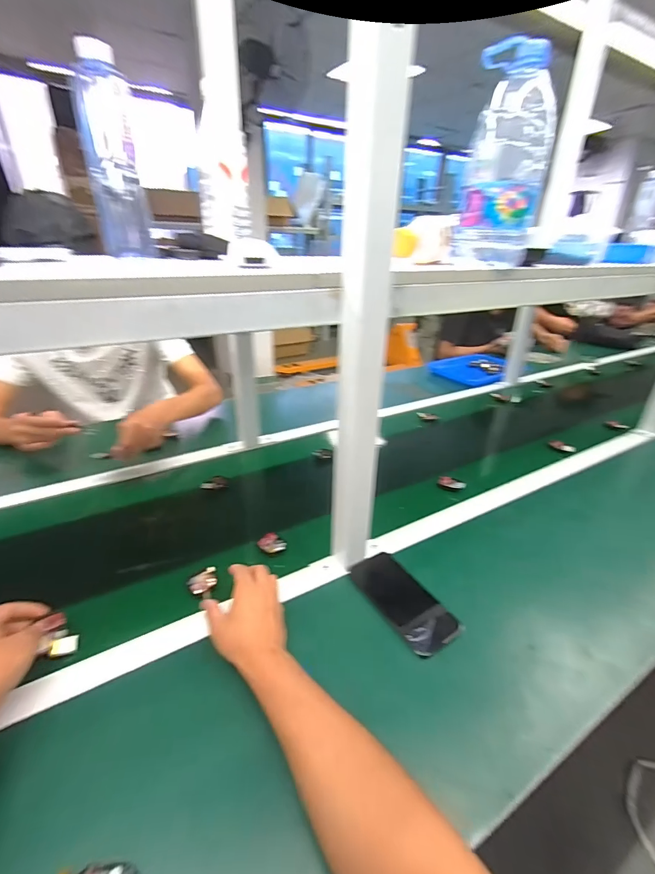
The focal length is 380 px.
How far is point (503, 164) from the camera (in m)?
0.441
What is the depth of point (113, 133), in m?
0.456
